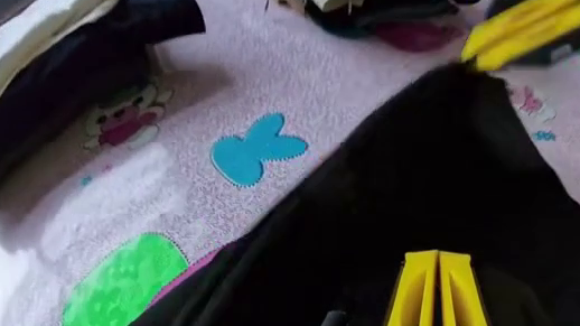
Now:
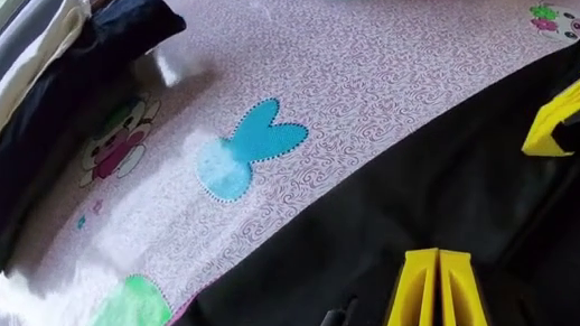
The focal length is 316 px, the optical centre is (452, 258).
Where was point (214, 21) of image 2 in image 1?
[222, 28]
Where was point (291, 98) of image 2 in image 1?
[294, 116]
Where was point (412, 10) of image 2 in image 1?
[389, 62]
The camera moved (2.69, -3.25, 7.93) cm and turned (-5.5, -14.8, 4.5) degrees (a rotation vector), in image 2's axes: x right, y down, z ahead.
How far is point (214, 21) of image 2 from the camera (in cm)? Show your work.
Same point in image 1: (222, 28)
Lens distortion: too large to triangulate
Depth by eye ≈ 23.0 cm
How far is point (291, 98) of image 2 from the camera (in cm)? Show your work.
Same point in image 1: (294, 116)
Lens distortion: too large to triangulate
Depth by eye ≈ 19.3 cm
